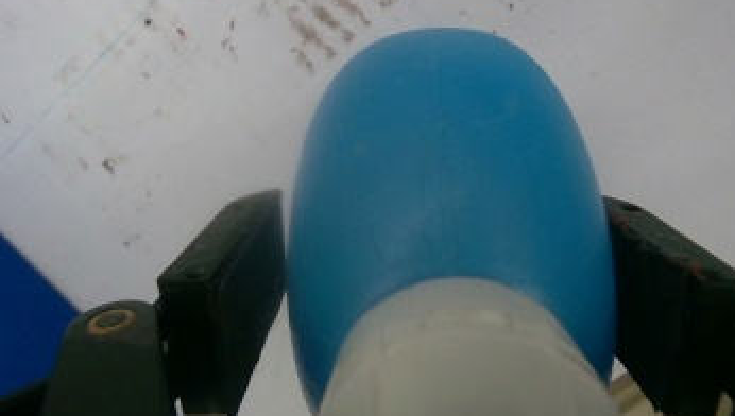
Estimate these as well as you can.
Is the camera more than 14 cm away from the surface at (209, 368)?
No

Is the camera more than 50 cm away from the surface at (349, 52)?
No

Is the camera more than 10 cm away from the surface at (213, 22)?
Yes

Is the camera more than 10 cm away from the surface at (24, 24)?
Yes

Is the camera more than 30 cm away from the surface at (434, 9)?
No

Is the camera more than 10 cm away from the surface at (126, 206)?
Yes

